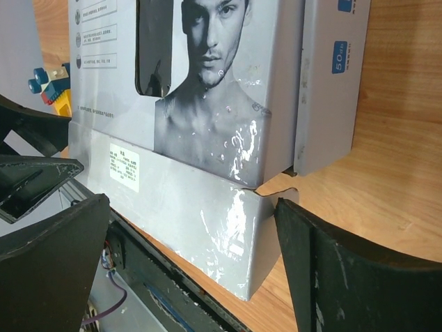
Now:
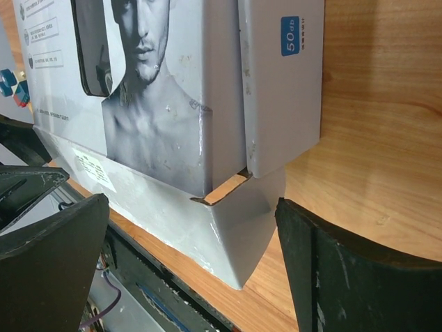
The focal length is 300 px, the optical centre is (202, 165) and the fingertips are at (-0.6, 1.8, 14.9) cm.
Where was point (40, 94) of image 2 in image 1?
[84, 92]
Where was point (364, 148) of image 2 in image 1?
[392, 160]
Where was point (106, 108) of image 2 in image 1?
[159, 107]
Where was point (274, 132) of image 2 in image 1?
[320, 138]
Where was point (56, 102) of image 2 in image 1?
[101, 101]
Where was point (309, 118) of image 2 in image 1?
[344, 130]
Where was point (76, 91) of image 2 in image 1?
[126, 91]
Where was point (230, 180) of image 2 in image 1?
[276, 177]
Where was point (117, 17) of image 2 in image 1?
[186, 28]
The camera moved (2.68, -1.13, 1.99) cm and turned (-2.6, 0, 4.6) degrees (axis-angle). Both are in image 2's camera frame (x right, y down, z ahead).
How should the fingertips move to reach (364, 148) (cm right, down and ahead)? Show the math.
In image 1: (392, 160)
Lens distortion: small
Corrected for the turn = (392, 160) rotated by (2.6, 0, -4.6) degrees = (391, 131)
Disparity in x = 391 − 364 = 27 px
Pixels from centre = 391 − 202 = 189 px
Depth = (focal length × move right − pixels from centre × move ahead) / disparity = (300 × 2.68 − 189 × 1.99) / 27 = (804 − 376.11) / 27 = 427.89 / 27 = 15.8 cm
Right of the camera = (x − centre x) × depth / focal length = (364 − 202) × 15.8 / 300 = 8.5 cm
Down from the camera = (y − centre y) × depth / focal length = (148 − 165) × 15.8 / 300 = -0.9 cm
Offset = (right, down, depth) − fingertips = (8.5, -0.9, 15.8) − (-0.6, 1.8, 14.9) = (9.1, -2.7, 0.9) cm
Between the fingers? no
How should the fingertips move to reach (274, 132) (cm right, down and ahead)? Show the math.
In image 1: (320, 138)
Lens distortion: small
Corrected for the turn = (320, 138) rotated by (2.6, 0, -4.6) degrees = (318, 115)
Disparity in x = 318 − 274 = 44 px
Pixels from centre = 318 − 202 = 116 px
Depth = (focal length × move right − pixels from centre × move ahead) / disparity = (300 × 2.68 − 116 × 1.99) / 44 = (804 − 230.84) / 44 = 573.16 / 44 = 13.0 cm
Right of the camera = (x − centre x) × depth / focal length = (274 − 202) × 13.0 / 300 = 3.1 cm
Down from the camera = (y − centre y) × depth / focal length = (132 − 165) × 13.0 / 300 = -1.4 cm
Offset = (right, down, depth) − fingertips = (3.1, -1.4, 13.0) − (-0.6, 1.8, 14.9) = (3.7, -3.2, -1.9) cm
Between the fingers? no
